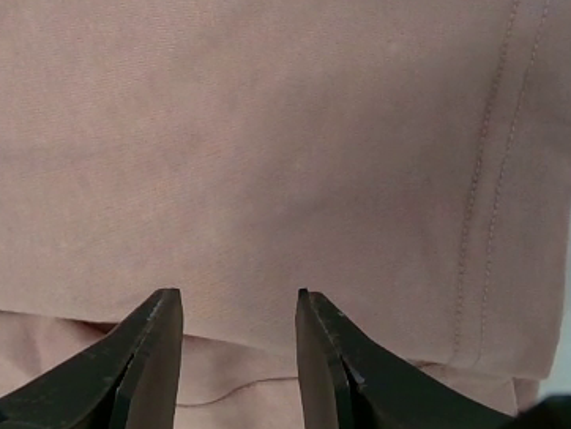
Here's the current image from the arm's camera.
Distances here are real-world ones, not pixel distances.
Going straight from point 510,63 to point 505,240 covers 0.048 m.
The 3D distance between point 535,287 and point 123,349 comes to 0.125 m.
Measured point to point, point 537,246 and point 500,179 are 0.023 m apart.
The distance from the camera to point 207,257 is 0.187 m.
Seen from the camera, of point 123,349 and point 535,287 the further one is point 535,287.
